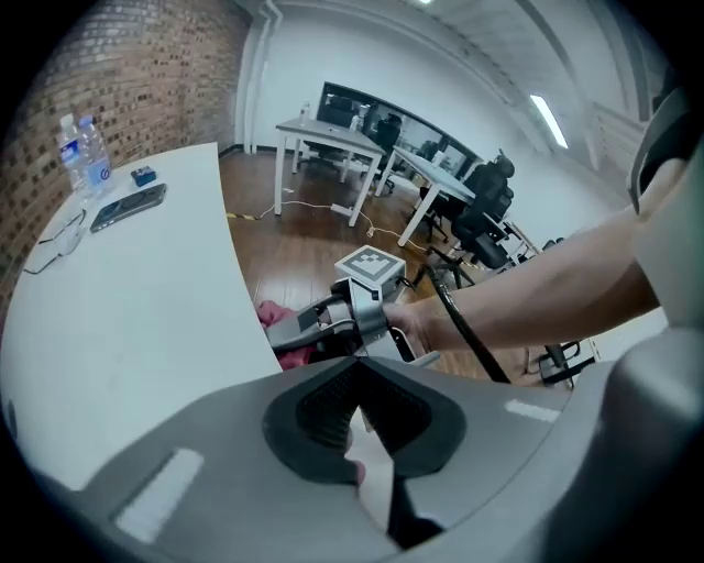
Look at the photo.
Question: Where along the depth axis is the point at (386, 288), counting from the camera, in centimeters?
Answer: About 19.1 cm

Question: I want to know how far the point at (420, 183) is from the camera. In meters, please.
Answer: About 3.298 m

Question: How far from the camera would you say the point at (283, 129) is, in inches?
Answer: About 33.5 in

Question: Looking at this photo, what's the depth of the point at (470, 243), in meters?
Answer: About 1.203 m

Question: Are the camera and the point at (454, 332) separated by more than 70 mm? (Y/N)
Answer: Y

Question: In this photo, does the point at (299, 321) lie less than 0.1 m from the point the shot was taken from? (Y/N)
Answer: N

